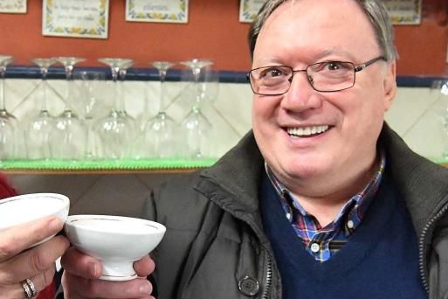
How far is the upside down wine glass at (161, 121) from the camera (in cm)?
196.1
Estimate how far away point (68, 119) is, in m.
1.88
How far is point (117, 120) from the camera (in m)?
1.92
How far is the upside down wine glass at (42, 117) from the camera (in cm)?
186.8
